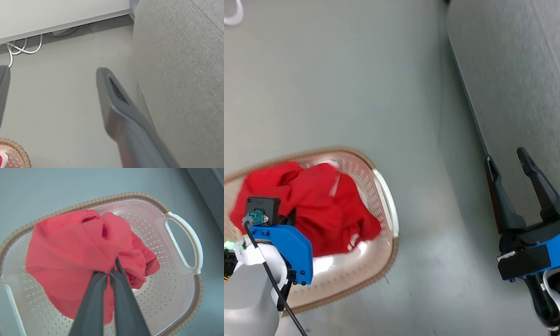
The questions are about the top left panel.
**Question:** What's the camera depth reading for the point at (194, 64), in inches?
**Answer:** 9.8 in

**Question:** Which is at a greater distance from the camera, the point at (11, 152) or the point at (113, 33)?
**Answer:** the point at (113, 33)

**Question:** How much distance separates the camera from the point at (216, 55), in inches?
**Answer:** 9.0 in

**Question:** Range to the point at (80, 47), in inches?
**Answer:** 28.9 in

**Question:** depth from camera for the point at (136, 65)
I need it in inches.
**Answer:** 17.7 in

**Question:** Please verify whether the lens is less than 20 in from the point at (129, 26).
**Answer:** no

